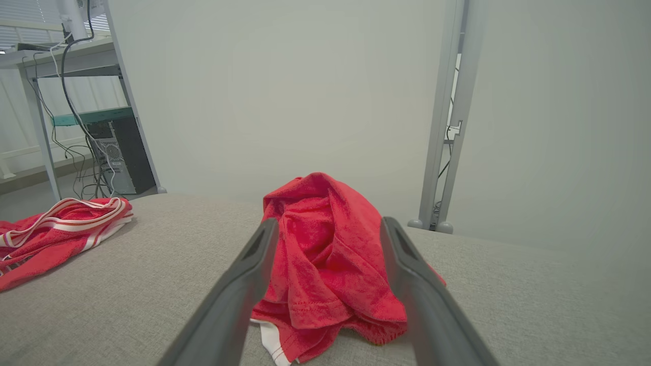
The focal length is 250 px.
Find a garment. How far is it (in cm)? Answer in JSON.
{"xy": [59, 233], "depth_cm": 32.4}
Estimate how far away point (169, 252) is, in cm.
33.5
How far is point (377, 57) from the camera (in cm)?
55.4
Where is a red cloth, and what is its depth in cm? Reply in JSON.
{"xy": [328, 295], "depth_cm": 18.7}
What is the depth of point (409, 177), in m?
0.638
